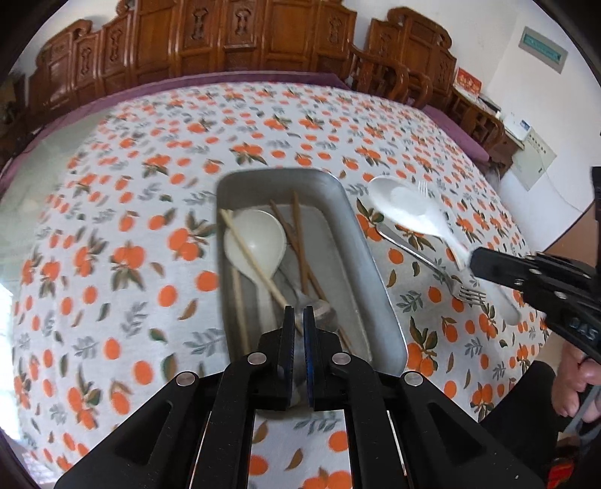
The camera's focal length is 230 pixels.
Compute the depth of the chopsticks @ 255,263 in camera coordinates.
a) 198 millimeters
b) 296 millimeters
a) 198 millimeters
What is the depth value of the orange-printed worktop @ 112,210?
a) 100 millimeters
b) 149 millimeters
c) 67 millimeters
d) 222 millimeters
d) 222 millimeters
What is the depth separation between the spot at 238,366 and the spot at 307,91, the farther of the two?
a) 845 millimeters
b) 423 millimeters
b) 423 millimeters
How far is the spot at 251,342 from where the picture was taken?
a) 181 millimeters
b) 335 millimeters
a) 181 millimeters
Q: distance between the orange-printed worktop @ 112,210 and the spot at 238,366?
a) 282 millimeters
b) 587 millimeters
a) 282 millimeters
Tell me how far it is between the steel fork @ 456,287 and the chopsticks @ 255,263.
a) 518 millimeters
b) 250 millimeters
b) 250 millimeters
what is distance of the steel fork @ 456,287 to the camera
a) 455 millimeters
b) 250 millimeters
b) 250 millimeters
